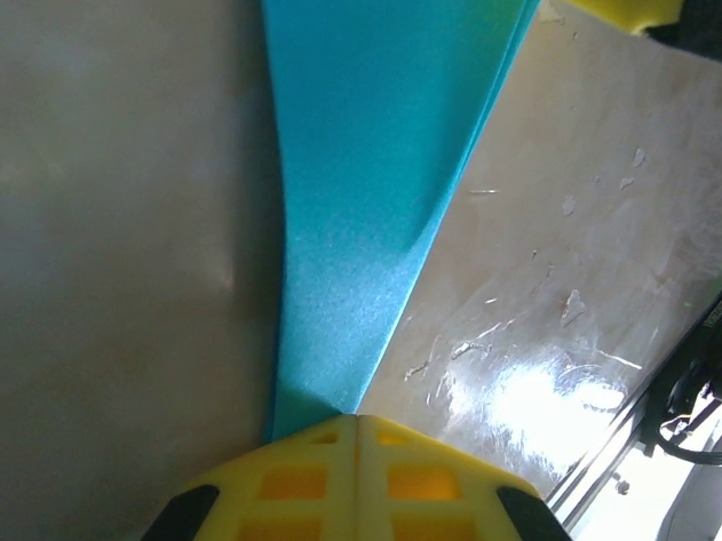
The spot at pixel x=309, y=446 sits eight centimetres from the camera.
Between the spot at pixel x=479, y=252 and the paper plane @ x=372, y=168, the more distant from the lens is the spot at pixel x=479, y=252.
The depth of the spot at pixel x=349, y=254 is eight centimetres.
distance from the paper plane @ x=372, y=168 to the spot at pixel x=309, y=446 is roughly five centimetres
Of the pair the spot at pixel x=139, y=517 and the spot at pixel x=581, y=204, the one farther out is the spot at pixel x=581, y=204.
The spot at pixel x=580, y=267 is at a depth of fifteen centimetres.
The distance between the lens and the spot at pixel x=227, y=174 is six centimetres.
